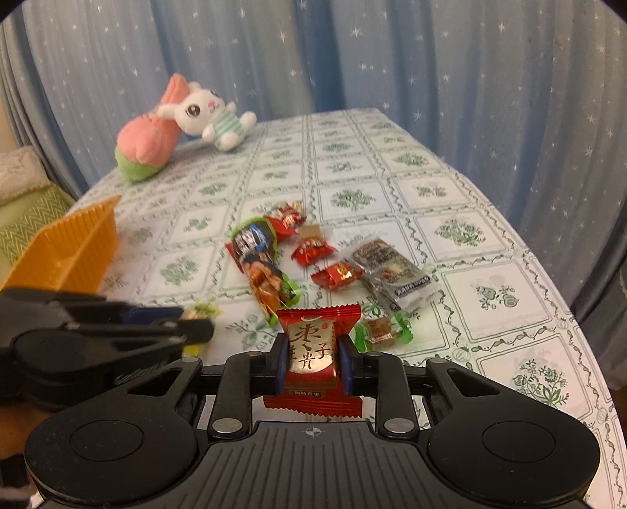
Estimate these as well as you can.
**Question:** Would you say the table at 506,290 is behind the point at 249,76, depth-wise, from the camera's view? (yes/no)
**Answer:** No

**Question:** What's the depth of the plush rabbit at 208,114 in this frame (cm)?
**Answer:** Roughly 49.5 centimeters

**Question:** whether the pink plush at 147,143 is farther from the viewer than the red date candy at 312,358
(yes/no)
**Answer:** Yes

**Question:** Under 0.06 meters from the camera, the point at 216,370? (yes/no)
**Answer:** No

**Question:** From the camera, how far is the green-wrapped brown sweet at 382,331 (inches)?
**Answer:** Roughly 7.7 inches

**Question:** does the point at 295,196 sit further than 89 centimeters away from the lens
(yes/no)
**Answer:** No

